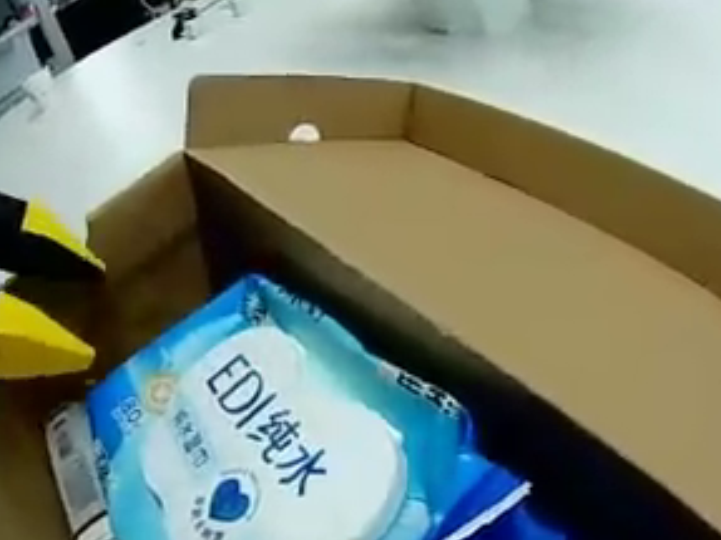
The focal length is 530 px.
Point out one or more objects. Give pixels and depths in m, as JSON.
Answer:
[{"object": "small bottle", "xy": [81, 491], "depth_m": 0.192}, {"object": "wipes pack", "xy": [270, 478], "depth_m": 0.140}]

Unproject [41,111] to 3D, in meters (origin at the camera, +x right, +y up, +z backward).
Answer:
(-0.696, 0.361, -0.970)

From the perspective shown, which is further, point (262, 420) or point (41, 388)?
point (41, 388)

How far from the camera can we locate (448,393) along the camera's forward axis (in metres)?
0.136

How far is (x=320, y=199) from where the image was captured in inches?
8.21

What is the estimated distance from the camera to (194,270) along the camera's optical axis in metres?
0.288

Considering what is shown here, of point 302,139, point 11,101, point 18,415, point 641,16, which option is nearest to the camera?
point 18,415

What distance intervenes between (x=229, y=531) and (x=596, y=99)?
0.393 m

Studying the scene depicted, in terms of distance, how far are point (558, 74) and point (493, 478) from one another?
0.405 meters

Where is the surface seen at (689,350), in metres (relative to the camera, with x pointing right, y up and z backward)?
(0.104, -0.023, -0.144)

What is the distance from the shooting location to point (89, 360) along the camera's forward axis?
185 mm

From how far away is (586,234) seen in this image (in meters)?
0.232

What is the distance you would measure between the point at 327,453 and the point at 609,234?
181mm

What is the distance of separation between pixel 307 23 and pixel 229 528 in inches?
29.82

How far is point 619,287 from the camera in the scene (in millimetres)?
180

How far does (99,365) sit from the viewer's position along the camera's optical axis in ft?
0.863

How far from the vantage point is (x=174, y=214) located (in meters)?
0.266

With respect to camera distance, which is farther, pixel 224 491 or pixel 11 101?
pixel 11 101
